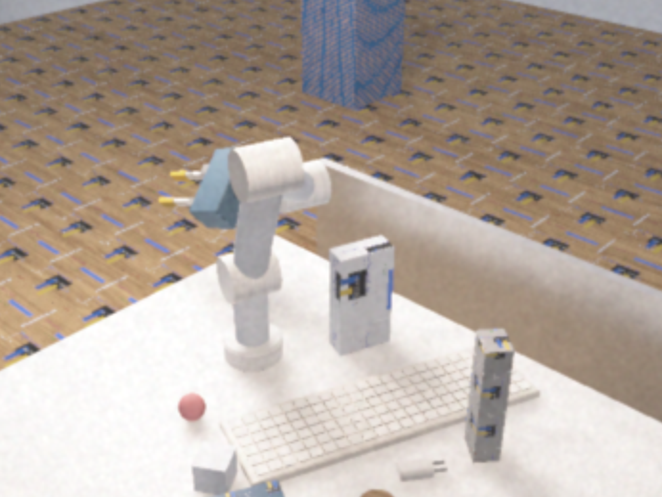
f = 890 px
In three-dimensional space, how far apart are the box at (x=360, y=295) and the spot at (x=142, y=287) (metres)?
roughly 1.7 m
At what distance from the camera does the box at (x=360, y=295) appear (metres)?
roughly 1.3 m
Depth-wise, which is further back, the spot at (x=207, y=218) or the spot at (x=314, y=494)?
the spot at (x=207, y=218)
